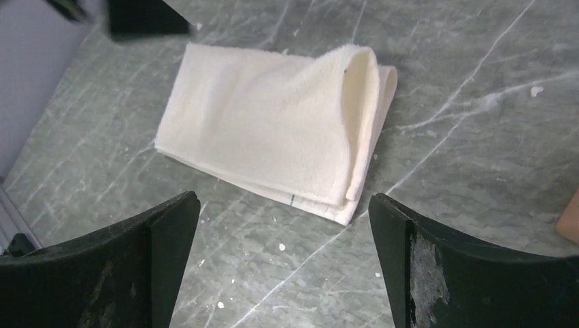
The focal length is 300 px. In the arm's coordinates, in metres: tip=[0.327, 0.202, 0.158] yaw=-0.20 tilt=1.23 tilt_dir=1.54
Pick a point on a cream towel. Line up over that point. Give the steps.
Cream towel: at (274, 117)
Going straight down, the gripper lands at: (355, 228)
Offset right in the image ≈ -0.082 m
Offset up in the image ≈ 0.124 m
Image right, in the arm's axes = (cos(yaw), sin(yaw)) = (cos(-0.20), sin(-0.20)) = (0.980, -0.199)
Image up, in the arm's axes = (-sin(yaw), cos(yaw)) = (0.199, 0.980)
Move = offset right × image right + offset up × image up = -0.082 × (0.980, -0.199) + 0.124 × (0.199, 0.980) = (-0.056, 0.138) m
New position = tip + move = (0.327, 0.202) + (-0.056, 0.138) = (0.271, 0.340) m
Length of the move = √((-0.056)² + 0.138²) = 0.149 m
Lined up before moving (within 0.02 m)? 0.149 ≥ 0.02, so no
